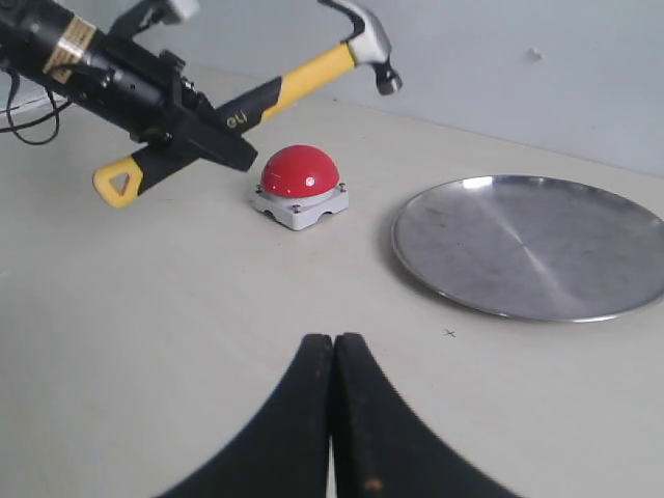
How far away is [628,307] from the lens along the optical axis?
0.411m

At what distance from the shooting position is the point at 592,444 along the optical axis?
322 mm

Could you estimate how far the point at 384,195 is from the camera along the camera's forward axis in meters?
0.629

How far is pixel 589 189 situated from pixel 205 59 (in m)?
1.012

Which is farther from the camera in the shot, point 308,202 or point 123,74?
point 308,202

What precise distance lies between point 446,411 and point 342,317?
12.3 cm

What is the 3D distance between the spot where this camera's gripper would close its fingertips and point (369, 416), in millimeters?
39

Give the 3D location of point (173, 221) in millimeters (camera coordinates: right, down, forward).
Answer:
(-189, -10, 618)

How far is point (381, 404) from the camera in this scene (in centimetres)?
8.5

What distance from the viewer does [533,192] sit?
58.9 centimetres

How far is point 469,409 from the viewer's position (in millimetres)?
352

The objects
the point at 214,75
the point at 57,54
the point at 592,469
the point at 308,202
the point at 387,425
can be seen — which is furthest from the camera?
the point at 214,75

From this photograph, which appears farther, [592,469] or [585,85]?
[585,85]

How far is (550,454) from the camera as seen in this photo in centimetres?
31.8

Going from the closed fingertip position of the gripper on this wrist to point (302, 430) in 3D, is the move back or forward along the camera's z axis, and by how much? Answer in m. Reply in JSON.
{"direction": "back", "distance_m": 0.043}

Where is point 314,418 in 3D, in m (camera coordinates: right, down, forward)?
(-0.002, 0.030, 0.081)

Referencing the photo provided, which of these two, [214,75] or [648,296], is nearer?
[648,296]

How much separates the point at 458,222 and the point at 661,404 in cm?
25.7

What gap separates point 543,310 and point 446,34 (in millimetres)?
477

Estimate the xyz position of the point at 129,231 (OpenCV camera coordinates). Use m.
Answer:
(-0.237, 0.002, 0.605)

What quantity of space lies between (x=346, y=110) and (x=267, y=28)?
0.954 ft

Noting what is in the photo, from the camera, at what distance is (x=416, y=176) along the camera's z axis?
0.666 metres

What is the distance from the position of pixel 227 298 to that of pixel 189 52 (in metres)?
1.041

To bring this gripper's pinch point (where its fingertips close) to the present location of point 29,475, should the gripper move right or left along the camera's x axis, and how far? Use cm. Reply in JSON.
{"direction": "left", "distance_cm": 19.7}

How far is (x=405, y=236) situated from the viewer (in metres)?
0.533

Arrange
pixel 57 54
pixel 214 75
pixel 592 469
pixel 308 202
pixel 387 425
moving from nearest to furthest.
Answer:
pixel 387 425 → pixel 592 469 → pixel 57 54 → pixel 308 202 → pixel 214 75

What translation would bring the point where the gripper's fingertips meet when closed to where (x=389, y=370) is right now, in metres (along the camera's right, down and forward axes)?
(0.045, 0.074, 0.267)
